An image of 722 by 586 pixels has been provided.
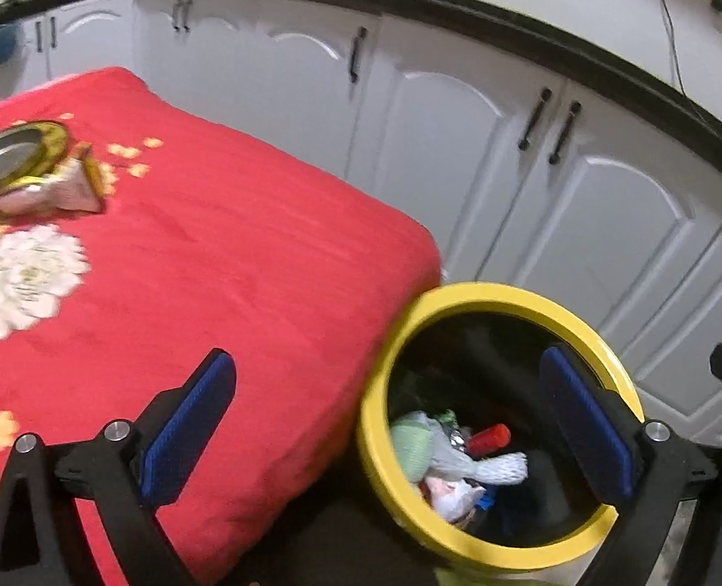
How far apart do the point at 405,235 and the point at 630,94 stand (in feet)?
1.578

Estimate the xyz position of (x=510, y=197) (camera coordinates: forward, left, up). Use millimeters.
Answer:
(673, -293, 184)

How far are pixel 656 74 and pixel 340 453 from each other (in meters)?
1.222

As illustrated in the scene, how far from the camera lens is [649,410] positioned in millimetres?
723

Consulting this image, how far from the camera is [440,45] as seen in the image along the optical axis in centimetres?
57.3

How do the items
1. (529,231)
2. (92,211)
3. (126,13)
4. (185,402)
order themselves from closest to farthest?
(185,402)
(92,211)
(529,231)
(126,13)

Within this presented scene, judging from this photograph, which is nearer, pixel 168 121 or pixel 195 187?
pixel 195 187

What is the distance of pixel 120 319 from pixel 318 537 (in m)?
0.202

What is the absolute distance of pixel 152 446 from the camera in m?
0.068

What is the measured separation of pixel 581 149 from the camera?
537 mm

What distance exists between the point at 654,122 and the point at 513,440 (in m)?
0.546

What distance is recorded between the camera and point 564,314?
0.351 meters

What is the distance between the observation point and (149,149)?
0.310m

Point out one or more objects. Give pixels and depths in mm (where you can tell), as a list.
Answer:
- red flowered cloth (214,265): 240 mm
- yellow-rimmed trash bin (512,293): 359 mm
- crumpled pinkish wrapper (56,193)

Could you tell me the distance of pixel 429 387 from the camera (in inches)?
18.02

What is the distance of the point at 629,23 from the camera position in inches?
25.53

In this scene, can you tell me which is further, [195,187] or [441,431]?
[441,431]

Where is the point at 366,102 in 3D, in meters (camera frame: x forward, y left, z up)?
(0.738, -0.009, 0.411)
